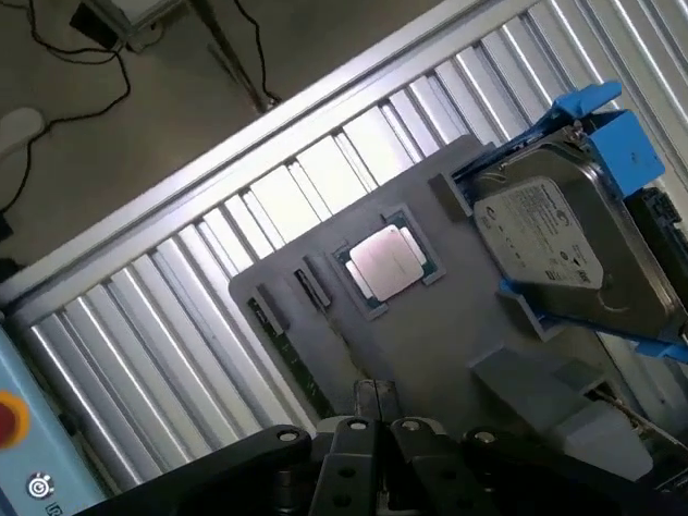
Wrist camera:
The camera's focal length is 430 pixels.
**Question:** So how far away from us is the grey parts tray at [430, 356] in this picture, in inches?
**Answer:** Around 12.0 in

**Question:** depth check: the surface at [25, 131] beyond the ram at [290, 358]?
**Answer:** Yes

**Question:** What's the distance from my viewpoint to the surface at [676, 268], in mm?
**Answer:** Around 158 mm

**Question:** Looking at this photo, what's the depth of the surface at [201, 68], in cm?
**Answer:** Around 115.7 cm

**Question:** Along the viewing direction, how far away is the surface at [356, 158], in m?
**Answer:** Around 0.311 m

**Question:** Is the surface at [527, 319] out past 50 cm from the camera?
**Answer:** No

